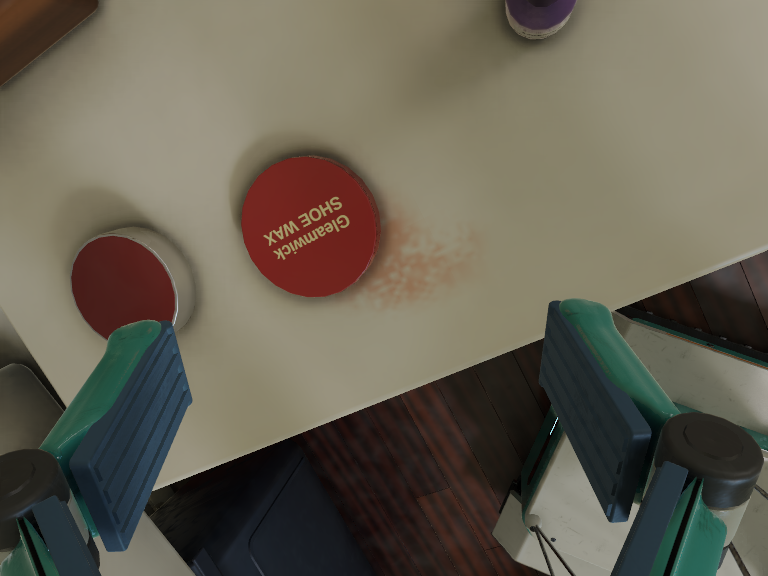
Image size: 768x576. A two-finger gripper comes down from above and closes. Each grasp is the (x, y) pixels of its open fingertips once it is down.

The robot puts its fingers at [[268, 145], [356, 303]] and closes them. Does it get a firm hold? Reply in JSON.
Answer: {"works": true}

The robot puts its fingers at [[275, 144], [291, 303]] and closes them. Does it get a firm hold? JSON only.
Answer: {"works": true}

